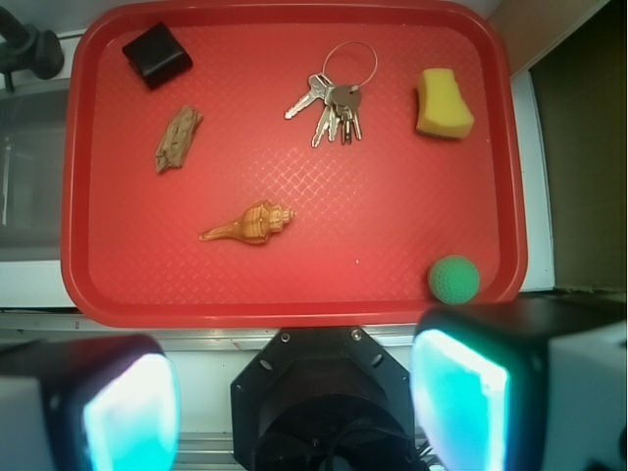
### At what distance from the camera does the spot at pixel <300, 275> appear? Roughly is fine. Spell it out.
eleven inches

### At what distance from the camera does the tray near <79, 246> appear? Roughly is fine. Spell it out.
eleven inches

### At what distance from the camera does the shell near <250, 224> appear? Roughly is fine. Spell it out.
ten inches

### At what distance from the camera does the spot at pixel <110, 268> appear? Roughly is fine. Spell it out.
eleven inches

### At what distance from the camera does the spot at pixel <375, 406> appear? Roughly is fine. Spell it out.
eight inches

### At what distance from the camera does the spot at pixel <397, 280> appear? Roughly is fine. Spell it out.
eleven inches

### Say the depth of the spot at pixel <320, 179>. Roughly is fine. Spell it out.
eleven inches

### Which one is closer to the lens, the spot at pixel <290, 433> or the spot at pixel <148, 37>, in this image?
the spot at pixel <290, 433>

